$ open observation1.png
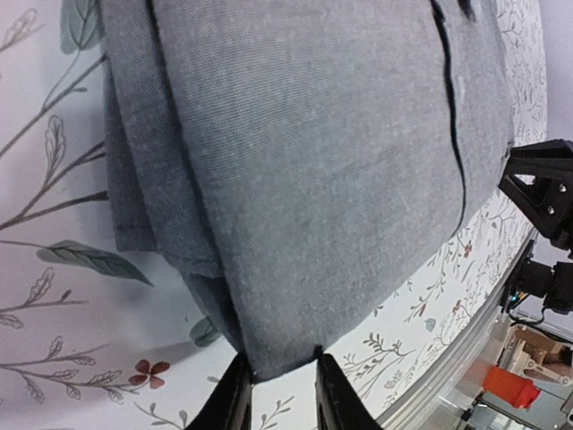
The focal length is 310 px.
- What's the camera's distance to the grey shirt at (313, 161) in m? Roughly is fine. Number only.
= 0.07
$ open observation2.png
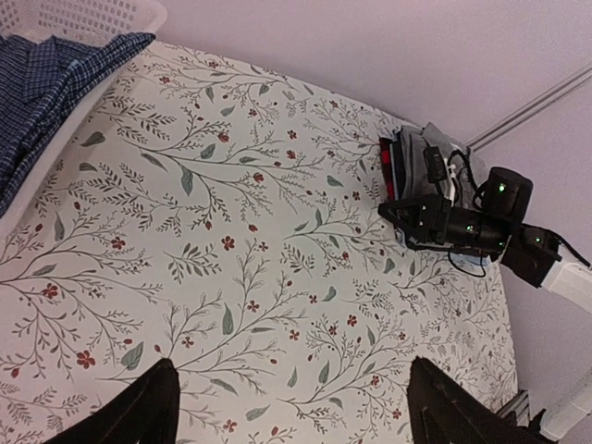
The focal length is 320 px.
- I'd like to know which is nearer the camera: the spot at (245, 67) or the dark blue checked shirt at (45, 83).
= dark blue checked shirt at (45, 83)
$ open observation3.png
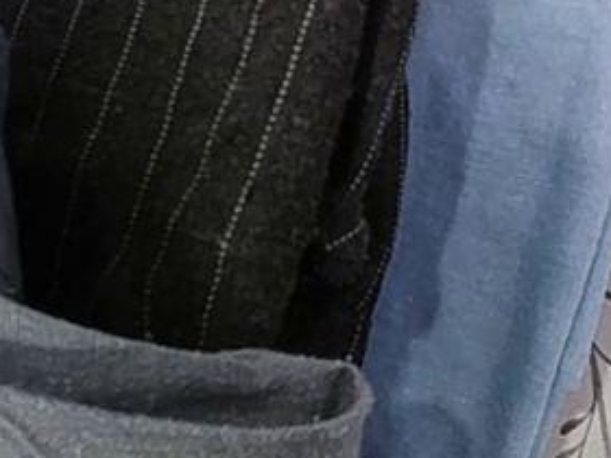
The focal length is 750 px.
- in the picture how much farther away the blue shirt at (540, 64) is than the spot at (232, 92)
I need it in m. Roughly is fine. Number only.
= 0.03
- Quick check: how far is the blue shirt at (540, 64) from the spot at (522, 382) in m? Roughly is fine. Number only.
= 0.05
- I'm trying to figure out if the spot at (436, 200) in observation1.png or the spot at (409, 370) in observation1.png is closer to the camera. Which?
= spot at (436, 200) in observation1.png
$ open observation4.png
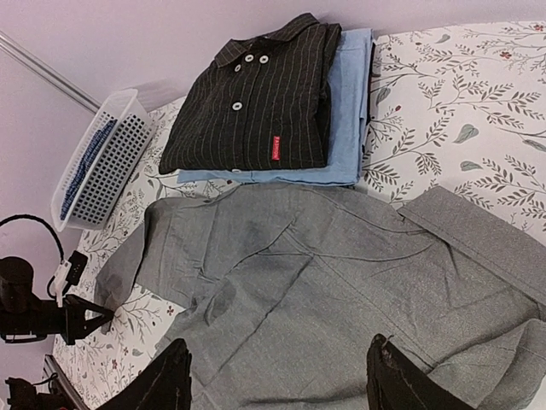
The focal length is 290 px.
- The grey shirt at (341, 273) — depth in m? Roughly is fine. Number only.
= 0.27
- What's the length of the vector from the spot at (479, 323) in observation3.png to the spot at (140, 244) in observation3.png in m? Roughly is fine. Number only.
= 0.06
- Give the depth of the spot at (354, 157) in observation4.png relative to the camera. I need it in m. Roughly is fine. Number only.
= 0.28
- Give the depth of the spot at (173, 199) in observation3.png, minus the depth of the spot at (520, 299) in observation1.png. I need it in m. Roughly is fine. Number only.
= -0.39
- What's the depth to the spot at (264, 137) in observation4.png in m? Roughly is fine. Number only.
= 0.30
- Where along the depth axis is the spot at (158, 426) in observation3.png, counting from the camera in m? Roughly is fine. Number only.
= 0.08
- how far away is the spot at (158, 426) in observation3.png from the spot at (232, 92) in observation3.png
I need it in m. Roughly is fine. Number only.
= 0.05
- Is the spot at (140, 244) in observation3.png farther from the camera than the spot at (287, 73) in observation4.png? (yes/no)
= No
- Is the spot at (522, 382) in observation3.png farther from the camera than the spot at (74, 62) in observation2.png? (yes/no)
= No
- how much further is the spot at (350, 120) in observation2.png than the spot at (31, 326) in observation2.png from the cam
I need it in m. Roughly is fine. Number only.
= 0.36
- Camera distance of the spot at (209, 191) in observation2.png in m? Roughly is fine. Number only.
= 0.38
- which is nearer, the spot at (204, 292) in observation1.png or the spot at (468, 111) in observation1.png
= spot at (204, 292) in observation1.png
